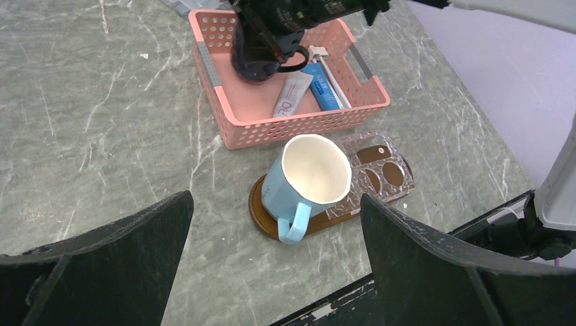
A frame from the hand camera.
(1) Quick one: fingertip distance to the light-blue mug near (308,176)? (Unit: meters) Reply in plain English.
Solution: Distance from the claw tips to the light-blue mug near (308,176) is estimated at 0.215 meters.
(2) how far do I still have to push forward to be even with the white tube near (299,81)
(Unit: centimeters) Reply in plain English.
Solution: The approach-axis offset between the TCP and the white tube near (299,81) is 37.6 centimeters.
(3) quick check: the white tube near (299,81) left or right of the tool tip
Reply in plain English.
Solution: Relative to the end effector, the white tube near (299,81) falls on the right.
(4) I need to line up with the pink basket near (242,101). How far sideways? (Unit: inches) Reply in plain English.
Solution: The TCP must translate sideways to align with the pink basket near (242,101), by 2.8 inches left.
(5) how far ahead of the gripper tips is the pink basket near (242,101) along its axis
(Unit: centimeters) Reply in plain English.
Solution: Measured along the approach axis, the fingertips are short of the pink basket near (242,101) by 31.0 centimeters.
